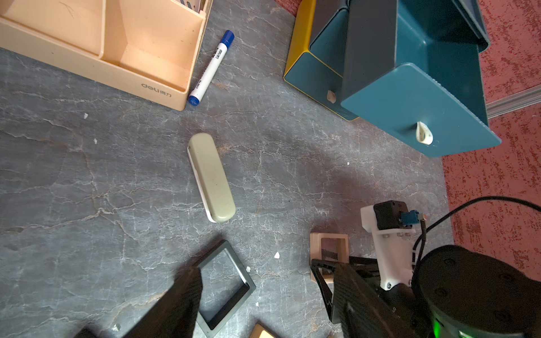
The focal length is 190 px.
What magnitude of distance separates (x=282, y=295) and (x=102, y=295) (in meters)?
0.212

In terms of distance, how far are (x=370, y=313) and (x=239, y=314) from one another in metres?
0.233

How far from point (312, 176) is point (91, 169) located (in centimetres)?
31.2

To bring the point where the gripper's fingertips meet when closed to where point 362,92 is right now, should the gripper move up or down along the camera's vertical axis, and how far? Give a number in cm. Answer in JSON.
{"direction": "up", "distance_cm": 11.7}

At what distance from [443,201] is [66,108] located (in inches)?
34.17

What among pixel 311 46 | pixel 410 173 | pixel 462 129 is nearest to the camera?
pixel 462 129

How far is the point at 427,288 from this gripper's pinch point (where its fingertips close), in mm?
147

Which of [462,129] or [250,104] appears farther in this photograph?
[250,104]

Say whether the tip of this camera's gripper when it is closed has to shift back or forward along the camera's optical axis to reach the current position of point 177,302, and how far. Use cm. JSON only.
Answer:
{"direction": "back", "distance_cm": 2.4}

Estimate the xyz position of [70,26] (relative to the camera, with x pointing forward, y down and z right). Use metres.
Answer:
(0.197, -0.138, -0.207)

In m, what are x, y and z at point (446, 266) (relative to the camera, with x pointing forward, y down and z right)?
(0.160, 0.079, 0.151)

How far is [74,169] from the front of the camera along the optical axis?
19.8cm

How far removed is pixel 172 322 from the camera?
0.225 feet

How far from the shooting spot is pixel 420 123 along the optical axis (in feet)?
0.669

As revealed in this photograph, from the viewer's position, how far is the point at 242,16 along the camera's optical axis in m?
0.358

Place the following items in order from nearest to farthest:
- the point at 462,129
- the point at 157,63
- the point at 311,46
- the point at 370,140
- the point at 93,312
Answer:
the point at 93,312 → the point at 462,129 → the point at 157,63 → the point at 311,46 → the point at 370,140

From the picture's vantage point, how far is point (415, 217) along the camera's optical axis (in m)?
0.231

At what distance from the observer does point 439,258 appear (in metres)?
0.169

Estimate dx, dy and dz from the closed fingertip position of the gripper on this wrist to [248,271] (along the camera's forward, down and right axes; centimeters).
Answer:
(16.7, 8.3, -2.8)

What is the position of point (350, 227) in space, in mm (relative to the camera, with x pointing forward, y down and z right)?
(371, 110, 161)

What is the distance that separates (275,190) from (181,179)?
0.464ft

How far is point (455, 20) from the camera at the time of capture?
26.0 centimetres

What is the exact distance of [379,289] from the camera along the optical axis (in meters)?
0.220

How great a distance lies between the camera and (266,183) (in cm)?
30.4

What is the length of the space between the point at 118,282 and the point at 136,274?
0.016 m
